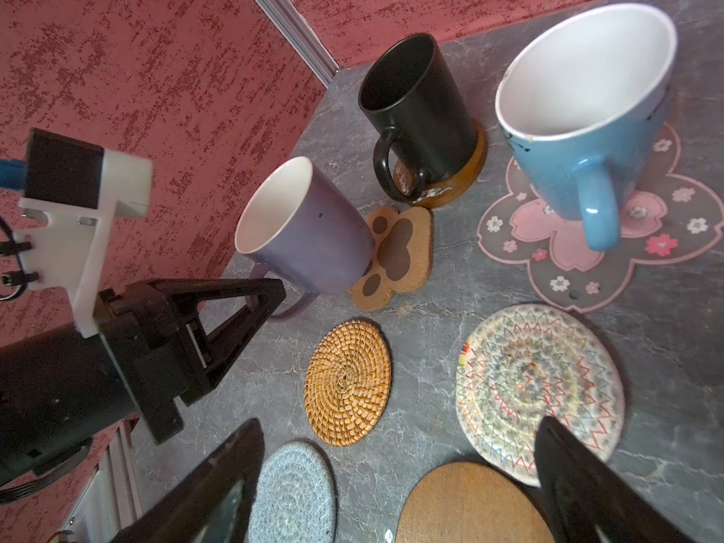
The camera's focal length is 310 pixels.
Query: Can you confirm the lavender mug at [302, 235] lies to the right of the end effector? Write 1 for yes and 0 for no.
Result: 0
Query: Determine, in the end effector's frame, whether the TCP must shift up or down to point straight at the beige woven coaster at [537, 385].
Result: Move down.
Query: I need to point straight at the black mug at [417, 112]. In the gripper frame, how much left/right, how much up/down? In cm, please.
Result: The alignment correction needed for the black mug at [417, 112] in the gripper's frame is 2.2 cm to the right and 7.8 cm up.
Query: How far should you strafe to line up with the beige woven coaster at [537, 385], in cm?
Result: 9.7 cm to the right.
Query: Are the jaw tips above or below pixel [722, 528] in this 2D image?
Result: The jaw tips appear above pixel [722, 528] in the 2D image.
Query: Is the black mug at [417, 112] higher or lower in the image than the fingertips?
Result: In the image, the black mug at [417, 112] appears higher than the fingertips.
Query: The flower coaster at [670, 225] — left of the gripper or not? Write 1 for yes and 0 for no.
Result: 0
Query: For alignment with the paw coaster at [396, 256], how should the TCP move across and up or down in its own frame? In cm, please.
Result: Move 0.5 cm to the right and 4.9 cm down.
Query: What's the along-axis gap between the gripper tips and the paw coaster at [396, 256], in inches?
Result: About 8.8 in.
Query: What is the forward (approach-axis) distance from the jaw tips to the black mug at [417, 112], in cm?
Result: Estimated 21.3 cm.
